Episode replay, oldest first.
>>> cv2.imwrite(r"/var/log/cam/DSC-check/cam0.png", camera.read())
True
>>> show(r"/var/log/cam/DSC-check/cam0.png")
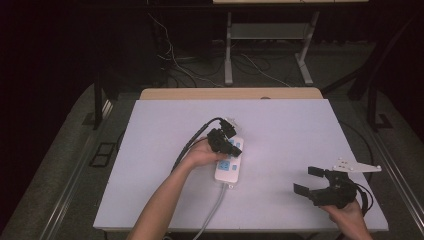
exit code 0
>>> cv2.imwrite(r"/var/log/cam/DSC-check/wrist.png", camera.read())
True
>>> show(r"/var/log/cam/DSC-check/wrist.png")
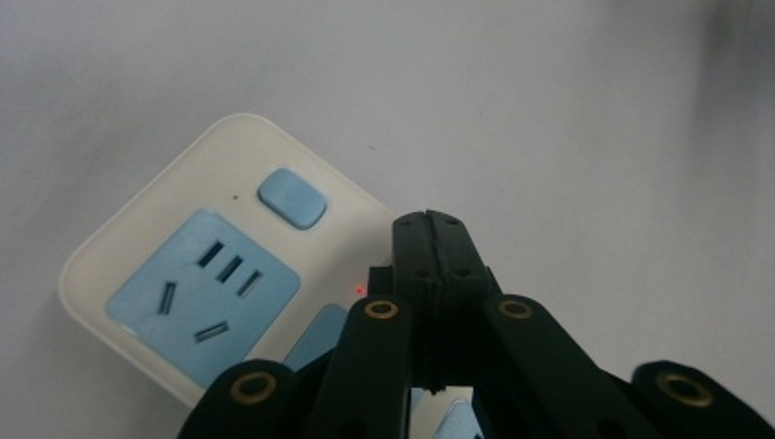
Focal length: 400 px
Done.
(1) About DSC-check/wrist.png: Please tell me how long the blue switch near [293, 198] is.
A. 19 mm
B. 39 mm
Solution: A.
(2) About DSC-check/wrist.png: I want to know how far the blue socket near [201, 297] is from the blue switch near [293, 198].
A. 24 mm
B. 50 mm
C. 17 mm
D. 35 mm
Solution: D.
